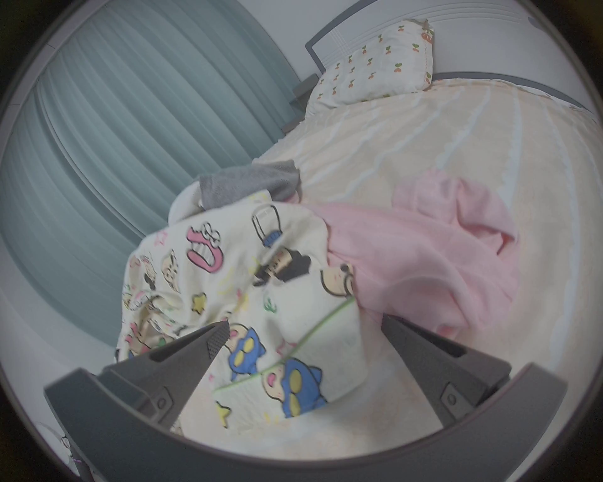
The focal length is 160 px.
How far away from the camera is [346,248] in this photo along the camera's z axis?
119 mm

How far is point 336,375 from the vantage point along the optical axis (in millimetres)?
75

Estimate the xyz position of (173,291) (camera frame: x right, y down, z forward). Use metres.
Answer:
(-0.145, 0.056, 0.151)

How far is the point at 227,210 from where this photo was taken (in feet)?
0.45

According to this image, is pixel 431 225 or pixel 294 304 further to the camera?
pixel 294 304

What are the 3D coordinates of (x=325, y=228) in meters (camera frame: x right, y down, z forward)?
(0.022, -0.012, 0.144)

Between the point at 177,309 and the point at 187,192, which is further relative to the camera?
the point at 187,192

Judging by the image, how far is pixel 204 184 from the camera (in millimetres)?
202

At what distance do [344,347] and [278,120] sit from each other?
1.46m

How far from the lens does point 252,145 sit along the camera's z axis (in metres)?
1.06

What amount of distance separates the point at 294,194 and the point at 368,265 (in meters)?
0.16

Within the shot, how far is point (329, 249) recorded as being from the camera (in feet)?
0.43

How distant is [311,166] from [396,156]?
15.0cm

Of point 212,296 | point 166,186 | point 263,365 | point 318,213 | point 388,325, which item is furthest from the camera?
point 166,186

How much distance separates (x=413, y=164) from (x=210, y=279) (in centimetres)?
24.0

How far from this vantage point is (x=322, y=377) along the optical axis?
78mm

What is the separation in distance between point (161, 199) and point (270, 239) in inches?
49.44

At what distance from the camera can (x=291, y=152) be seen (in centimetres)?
42.1

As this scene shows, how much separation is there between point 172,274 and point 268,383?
149mm

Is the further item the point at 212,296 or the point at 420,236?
the point at 212,296

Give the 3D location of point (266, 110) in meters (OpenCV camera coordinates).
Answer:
(-0.263, -0.996, 1.011)

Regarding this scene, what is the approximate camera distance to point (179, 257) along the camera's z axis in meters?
0.14

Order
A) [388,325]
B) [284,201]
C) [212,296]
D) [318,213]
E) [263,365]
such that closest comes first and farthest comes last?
[388,325] < [263,365] < [212,296] < [318,213] < [284,201]
